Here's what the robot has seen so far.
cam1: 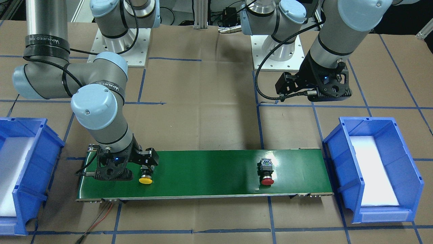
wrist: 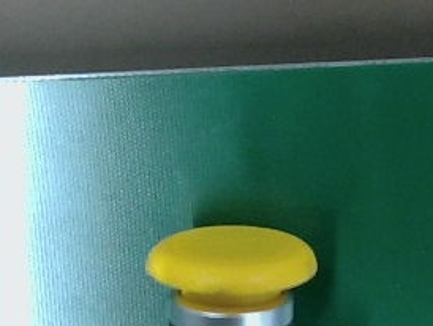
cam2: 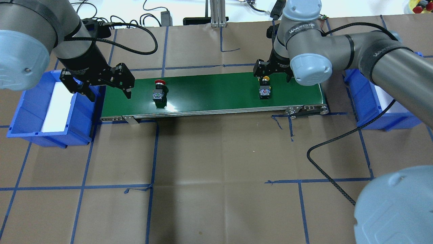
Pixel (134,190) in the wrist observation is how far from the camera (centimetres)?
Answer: 19.3 centimetres
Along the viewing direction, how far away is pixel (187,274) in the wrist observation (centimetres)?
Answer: 17.2 centimetres
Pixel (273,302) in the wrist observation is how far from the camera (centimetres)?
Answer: 17.2 centimetres
